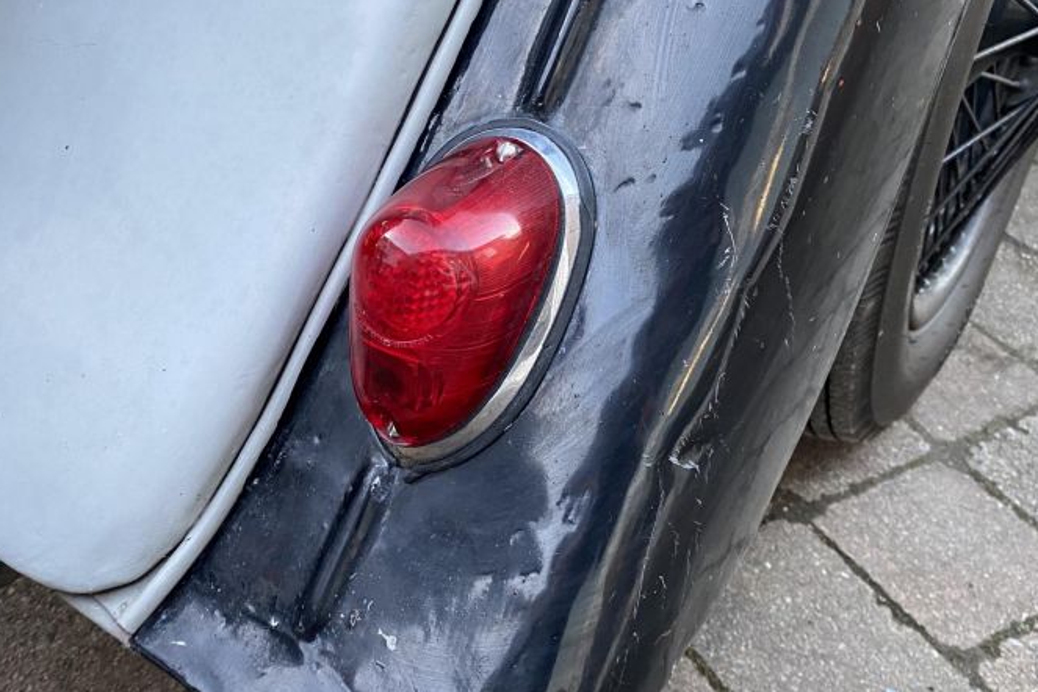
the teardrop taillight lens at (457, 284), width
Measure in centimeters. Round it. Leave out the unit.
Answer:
6
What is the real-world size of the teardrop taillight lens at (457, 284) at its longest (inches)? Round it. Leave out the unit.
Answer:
4
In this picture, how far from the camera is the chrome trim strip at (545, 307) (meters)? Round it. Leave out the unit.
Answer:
0.50
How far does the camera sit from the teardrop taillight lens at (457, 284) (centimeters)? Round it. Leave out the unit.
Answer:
50
